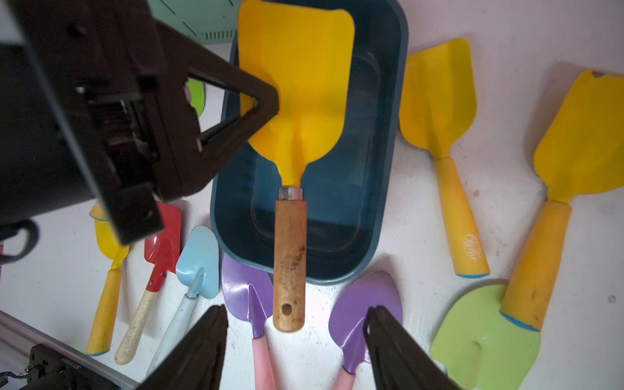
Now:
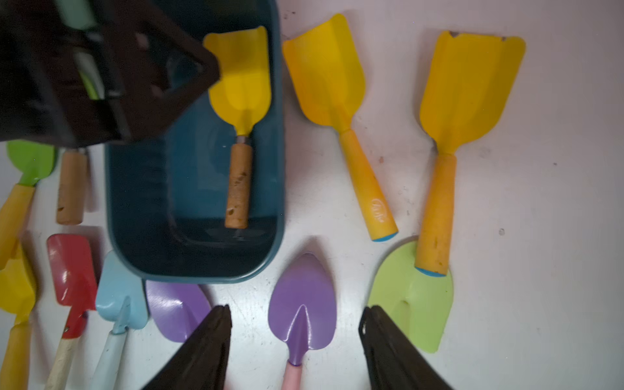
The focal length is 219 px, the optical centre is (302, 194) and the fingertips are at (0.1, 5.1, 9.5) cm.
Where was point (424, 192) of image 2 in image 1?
[521, 236]
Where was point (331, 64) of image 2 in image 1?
[439, 87]
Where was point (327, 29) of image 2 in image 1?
[443, 52]
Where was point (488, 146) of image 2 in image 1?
[613, 202]
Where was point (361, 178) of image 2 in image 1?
[453, 209]
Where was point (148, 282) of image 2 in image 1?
[224, 260]
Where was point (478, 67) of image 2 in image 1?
[622, 115]
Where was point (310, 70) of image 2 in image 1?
[416, 90]
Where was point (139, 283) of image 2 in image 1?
[217, 258]
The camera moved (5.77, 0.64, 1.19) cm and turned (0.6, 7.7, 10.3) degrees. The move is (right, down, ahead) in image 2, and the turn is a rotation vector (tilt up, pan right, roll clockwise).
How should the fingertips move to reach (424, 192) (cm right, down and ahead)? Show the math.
Match in image 1: (521, 236)
Lens distortion: small
Corrected for the turn = (521, 236) rotated by (-0.6, -7.7, -10.3) degrees = (473, 201)
Shift in x = 473 - 424 = 49 px
Pixels from centre = 473 - 302 = 171 px
Depth = (focal length × move right - pixels from centre × move ahead) / shift = (219 × 5.77 - 171 × 1.19) / 49 = (1263.63 - 203.49) / 49 = 1060.14 / 49 = 21.6 cm
Right of the camera = (x - centre x) × depth / focal length = (424 - 302) × 21.6 / 219 = 12.0 cm
Down from the camera = (y - centre y) × depth / focal length = (192 - 194) × 21.6 / 219 = -0.2 cm
From the fingertips = (right, down, depth) - fingertips = (12.0, -0.2, 21.6) - (0.1, 5.1, 9.5) = (11.9, -5.3, 12.1) cm
Would closing now pinch that exact spot? no
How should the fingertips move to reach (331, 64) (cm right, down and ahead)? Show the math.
Match in image 1: (439, 87)
Lens distortion: small
Corrected for the turn = (439, 87) rotated by (-0.6, -7.7, -10.3) degrees = (382, 78)
Shift in x = 382 - 331 = 51 px
Pixels from centre = 382 - 302 = 80 px
Depth = (focal length × move right - pixels from centre × move ahead) / shift = (219 × 5.77 - 80 × 1.19) / 51 = (1263.63 - 95.2) / 51 = 1168.43 / 51 = 22.9 cm
Right of the camera ≈ 3.0 cm
Down from the camera ≈ -12.7 cm
From the fingertips = (right, down, depth) - fingertips = (3.0, -12.7, 22.9) - (0.1, 5.1, 9.5) = (2.9, -17.8, 13.4) cm
Would closing now pinch that exact spot? no
